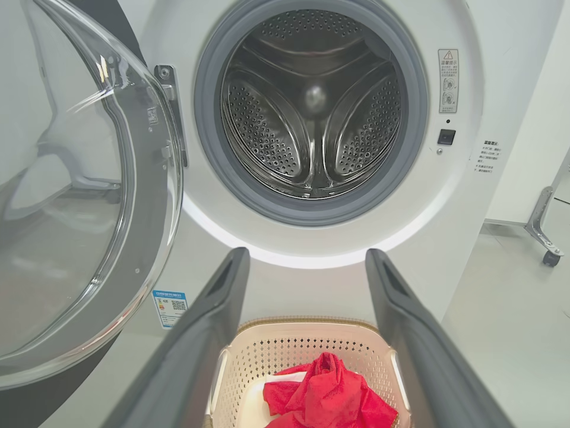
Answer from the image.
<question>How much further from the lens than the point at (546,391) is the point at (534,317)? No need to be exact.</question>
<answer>175 millimeters.</answer>
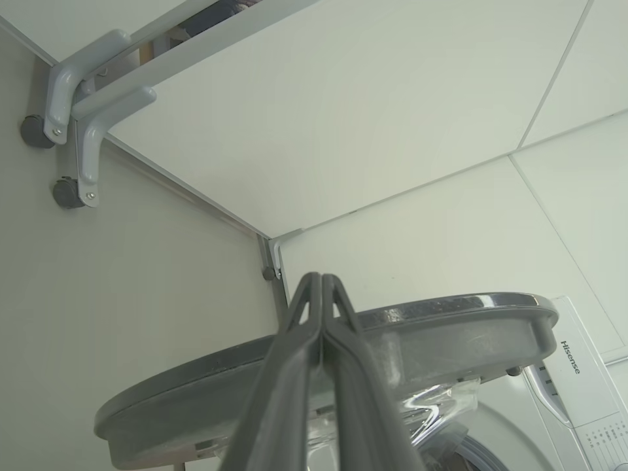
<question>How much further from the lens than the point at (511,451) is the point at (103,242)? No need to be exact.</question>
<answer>215 millimeters.</answer>
